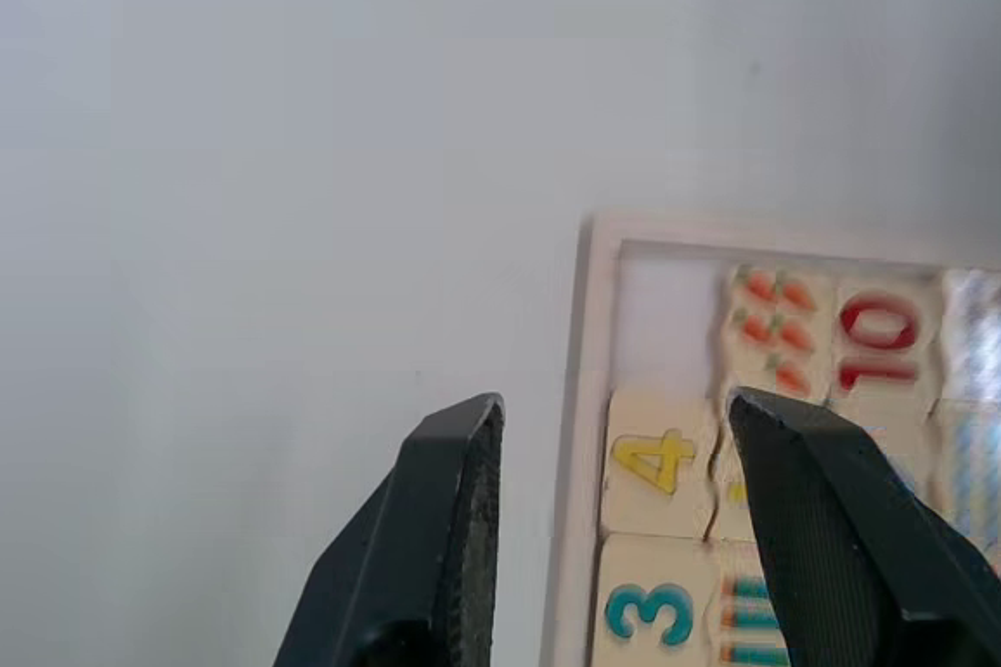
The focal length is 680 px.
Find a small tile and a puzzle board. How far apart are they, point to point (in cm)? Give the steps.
Small tile: pixel (655, 584), depth ≈ 17.2 cm
Puzzle board: pixel (925, 347), depth ≈ 18.1 cm
Offset across the image ≈ 9.6 cm
Depth offset = 18.1 − 17.2 = 0.9 cm
Distance = √(offset across the image² + depth offset²) = √(9.6² + 0.9²) = 9.6 cm
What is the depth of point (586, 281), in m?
0.189
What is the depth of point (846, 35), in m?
0.201
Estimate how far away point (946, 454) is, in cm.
17.5
